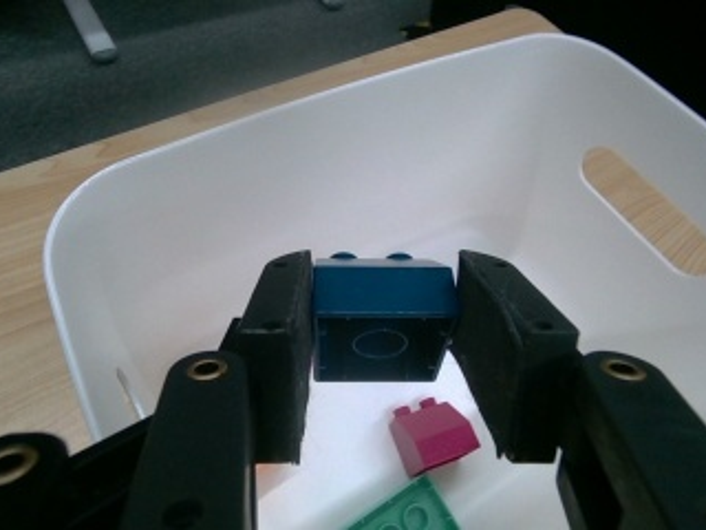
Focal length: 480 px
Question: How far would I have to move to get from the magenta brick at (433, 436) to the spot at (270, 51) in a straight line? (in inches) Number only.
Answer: 55.4

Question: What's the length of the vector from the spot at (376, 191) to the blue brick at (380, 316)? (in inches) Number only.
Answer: 6.7

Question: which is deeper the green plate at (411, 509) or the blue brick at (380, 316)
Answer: green plate

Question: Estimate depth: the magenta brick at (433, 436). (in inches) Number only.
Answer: 9.3

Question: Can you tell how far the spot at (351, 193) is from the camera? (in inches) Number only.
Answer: 9.8

